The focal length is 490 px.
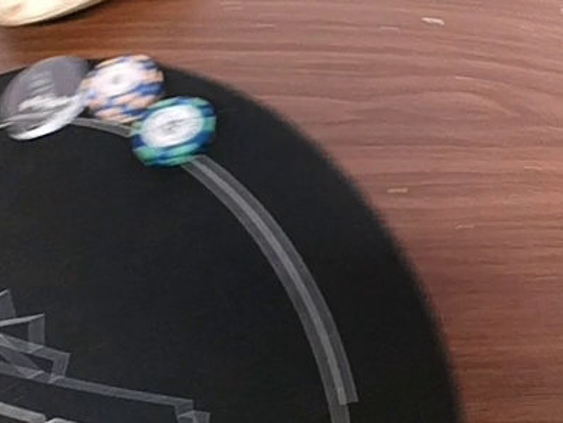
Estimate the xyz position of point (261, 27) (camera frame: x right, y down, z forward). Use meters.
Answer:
(-0.015, -0.119, 0.303)

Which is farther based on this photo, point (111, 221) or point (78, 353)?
point (111, 221)

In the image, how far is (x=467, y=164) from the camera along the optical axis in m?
0.24

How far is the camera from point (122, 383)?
203mm

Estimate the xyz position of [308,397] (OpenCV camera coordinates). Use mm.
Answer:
(10, 78, 194)

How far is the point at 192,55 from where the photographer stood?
11.69 inches

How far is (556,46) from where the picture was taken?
28.0cm

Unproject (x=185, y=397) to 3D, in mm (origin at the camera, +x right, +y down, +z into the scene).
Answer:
(-43, 80, 198)

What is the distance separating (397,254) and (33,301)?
0.18m

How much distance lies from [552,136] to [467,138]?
0.05 meters

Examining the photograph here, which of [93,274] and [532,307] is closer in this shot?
[532,307]

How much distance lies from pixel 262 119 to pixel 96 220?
10.4 cm

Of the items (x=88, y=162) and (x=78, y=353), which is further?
(x=88, y=162)

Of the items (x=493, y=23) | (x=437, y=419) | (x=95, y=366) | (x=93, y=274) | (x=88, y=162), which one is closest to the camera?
(x=437, y=419)

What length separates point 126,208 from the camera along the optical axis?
0.24 m

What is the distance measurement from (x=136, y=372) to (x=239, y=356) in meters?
0.05

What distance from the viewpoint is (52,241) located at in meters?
0.24

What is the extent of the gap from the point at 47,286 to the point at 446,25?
286 millimetres

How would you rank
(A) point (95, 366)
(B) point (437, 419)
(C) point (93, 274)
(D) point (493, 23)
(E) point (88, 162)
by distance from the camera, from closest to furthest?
1. (B) point (437, 419)
2. (A) point (95, 366)
3. (C) point (93, 274)
4. (E) point (88, 162)
5. (D) point (493, 23)

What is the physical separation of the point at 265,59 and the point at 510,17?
0.17 metres

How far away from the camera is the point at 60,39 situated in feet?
1.06

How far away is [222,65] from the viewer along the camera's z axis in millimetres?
289

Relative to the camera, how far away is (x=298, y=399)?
0.635ft
